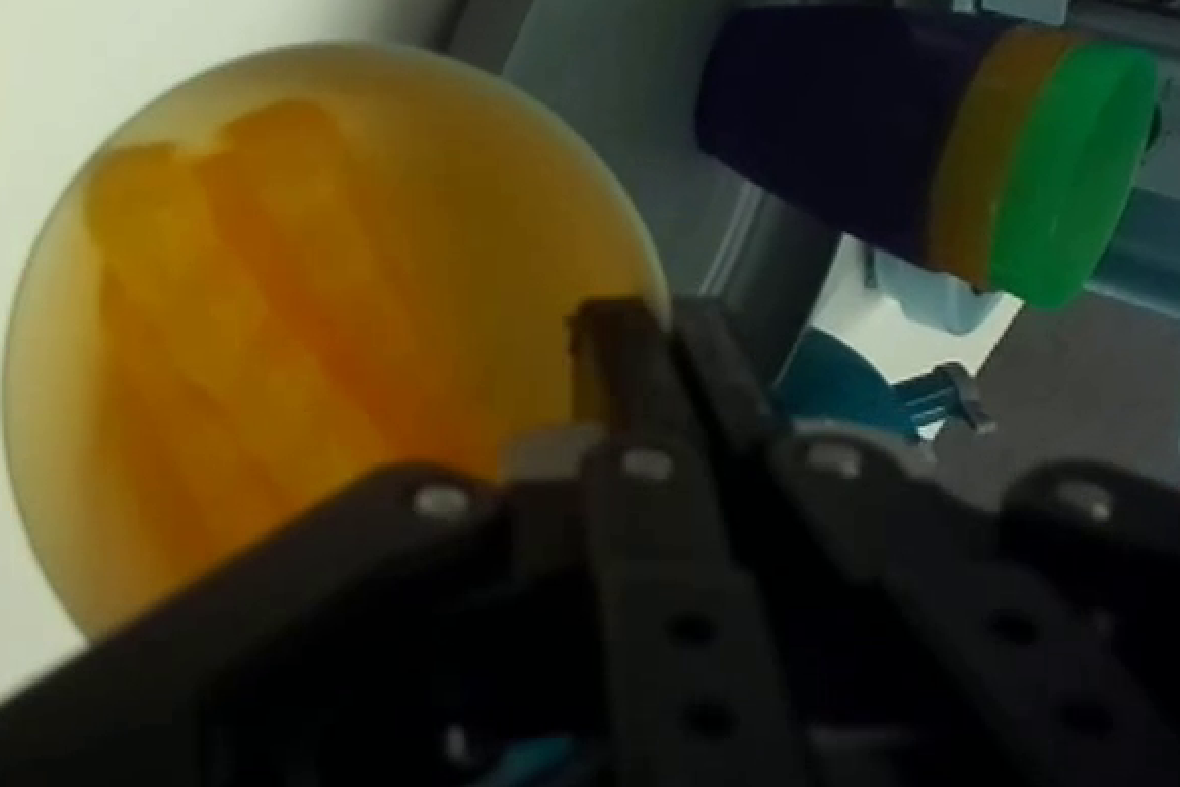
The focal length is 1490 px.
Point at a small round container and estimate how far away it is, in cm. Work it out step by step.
Pixel: (335, 236)
Edge pixels: (3, 414), (604, 170)
Size in pixels = sqrt((604 - 3)**2 + (414 - 170)**2) = 649 px
True size ~ 7.6 cm
Depth = focal length * true size / size in pixels = 1490 * 7.6 / 649 = 17.4 cm
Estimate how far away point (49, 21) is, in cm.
27.3
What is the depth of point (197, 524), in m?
0.16
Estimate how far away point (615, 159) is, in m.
0.45
